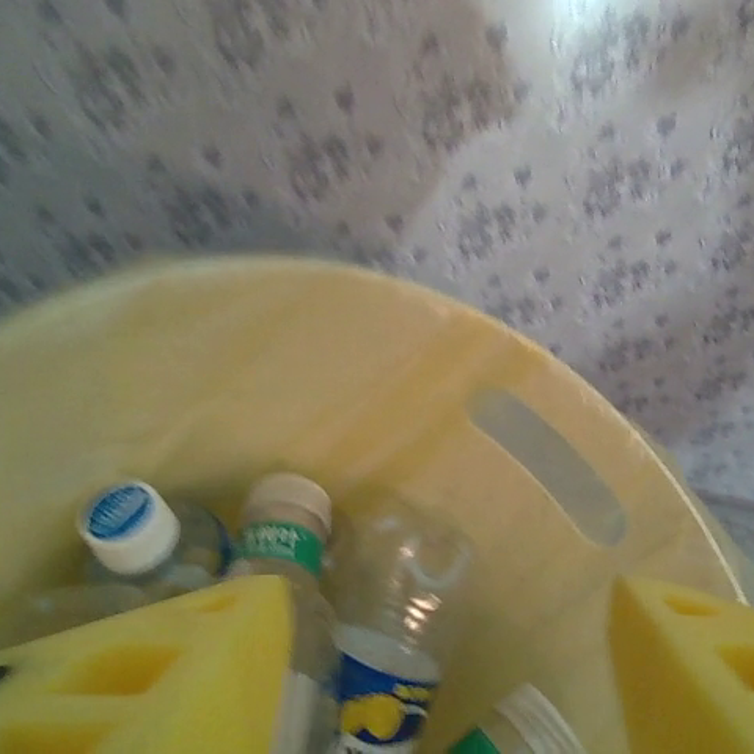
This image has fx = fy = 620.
Question: Toward the white-labelled bottle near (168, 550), does the blue-and-yellow label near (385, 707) need to move up or down in the image? Answer in JSON.
Answer: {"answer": "up"}

Question: Which way, left or right, should the white-labelled bottle be dragged across the image to reach the blue-and-yellow label? Answer in JSON.
Answer: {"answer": "right"}

